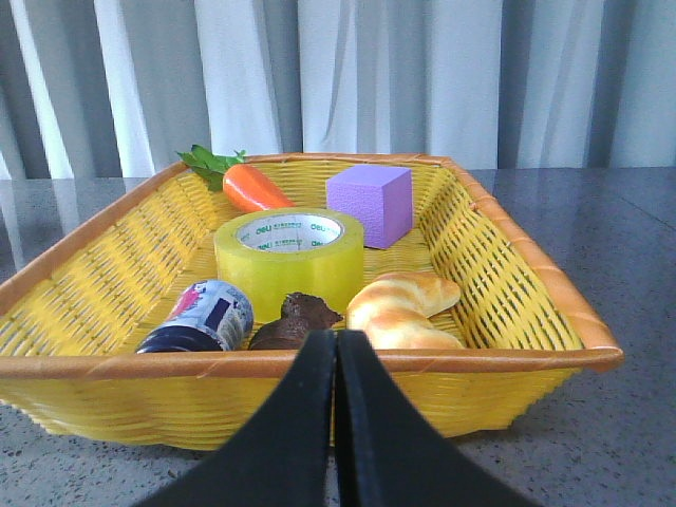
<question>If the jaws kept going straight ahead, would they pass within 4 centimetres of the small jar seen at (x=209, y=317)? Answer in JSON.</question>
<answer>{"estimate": false}</answer>
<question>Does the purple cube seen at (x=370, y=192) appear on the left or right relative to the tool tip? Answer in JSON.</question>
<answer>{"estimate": "right"}</answer>
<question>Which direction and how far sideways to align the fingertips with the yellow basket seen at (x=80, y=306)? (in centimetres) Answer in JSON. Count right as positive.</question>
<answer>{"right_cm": -15.3}</answer>
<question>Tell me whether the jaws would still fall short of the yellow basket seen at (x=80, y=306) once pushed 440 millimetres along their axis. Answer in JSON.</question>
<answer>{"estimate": false}</answer>
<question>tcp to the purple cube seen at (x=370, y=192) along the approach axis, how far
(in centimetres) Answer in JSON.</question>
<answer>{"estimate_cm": 34.1}</answer>
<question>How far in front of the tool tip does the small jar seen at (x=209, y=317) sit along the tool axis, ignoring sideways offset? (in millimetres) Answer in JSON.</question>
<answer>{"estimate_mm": 151}</answer>
